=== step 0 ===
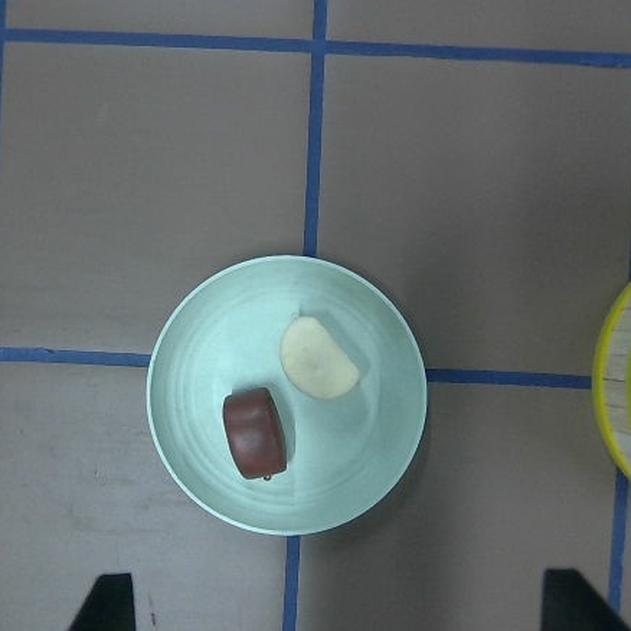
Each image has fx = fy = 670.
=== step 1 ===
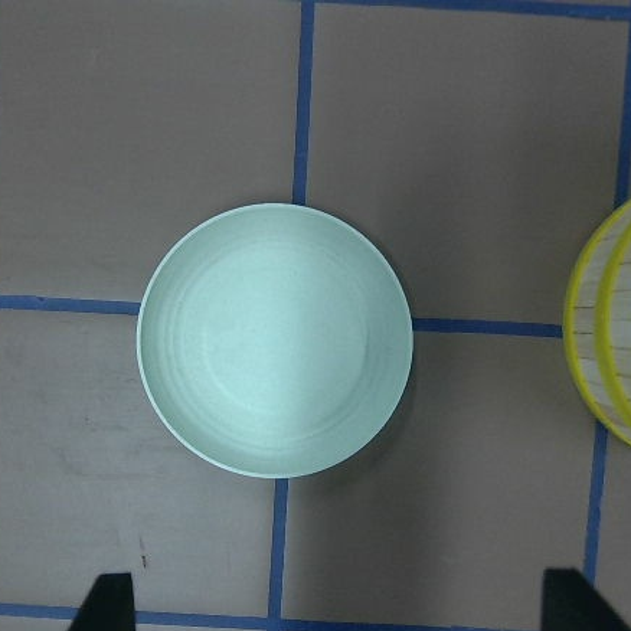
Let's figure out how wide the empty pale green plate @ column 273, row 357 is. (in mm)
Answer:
~201mm
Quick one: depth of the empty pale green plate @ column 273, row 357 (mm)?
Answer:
~508mm
